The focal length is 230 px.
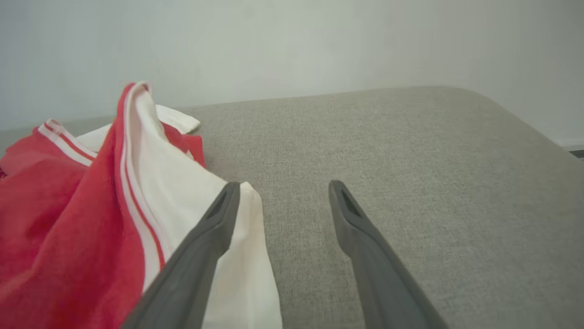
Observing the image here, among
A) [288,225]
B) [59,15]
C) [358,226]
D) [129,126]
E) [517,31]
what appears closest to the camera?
[358,226]

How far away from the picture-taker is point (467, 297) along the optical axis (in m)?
0.12

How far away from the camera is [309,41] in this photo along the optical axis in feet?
1.35

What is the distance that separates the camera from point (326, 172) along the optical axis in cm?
19.2

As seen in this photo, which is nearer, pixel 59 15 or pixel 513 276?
pixel 513 276

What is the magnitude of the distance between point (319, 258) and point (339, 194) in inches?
2.33

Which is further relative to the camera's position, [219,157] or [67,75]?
[67,75]

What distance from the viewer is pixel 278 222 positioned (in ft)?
0.52

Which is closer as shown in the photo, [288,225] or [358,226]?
[358,226]

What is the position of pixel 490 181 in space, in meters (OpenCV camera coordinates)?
(0.162, 0.000, 0.180)

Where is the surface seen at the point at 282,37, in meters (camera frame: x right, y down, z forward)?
(-0.021, -0.265, 0.404)

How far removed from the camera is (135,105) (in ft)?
0.40

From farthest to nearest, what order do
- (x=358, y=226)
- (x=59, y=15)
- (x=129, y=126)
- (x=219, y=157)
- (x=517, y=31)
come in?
(x=517, y=31)
(x=59, y=15)
(x=219, y=157)
(x=129, y=126)
(x=358, y=226)

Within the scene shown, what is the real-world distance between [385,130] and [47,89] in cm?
65.1

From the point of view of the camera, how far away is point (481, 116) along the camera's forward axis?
0.26 metres

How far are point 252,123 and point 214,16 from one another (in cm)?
25.9

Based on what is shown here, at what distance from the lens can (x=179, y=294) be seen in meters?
0.06

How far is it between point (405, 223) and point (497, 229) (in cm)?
6.3

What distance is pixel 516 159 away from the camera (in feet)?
0.65

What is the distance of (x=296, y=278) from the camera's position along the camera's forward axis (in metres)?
0.13

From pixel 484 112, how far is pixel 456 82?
260 mm

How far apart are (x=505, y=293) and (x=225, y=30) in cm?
49.5

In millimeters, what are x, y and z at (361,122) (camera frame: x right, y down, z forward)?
(77, -68, 253)
